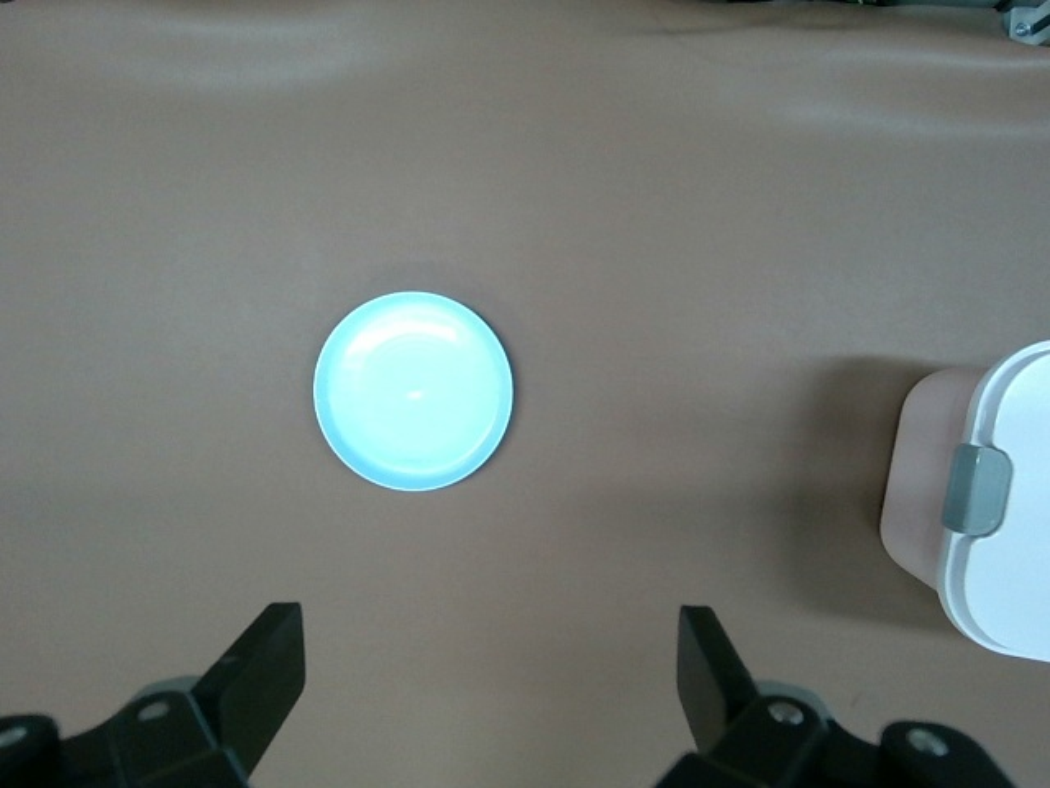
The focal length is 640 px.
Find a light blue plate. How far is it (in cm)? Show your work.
Pixel: (414, 386)
Endpoints: (314, 391), (512, 391)
Apparent span = 512 - 314 = 198 px
True span ~ 18.6 cm
Distance from the camera = focal length * true span / apparent span = 640 * 18.6 / 198 = 60.1 cm
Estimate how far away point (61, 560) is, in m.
0.618
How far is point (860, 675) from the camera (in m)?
0.625
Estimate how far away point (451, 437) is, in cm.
60.8
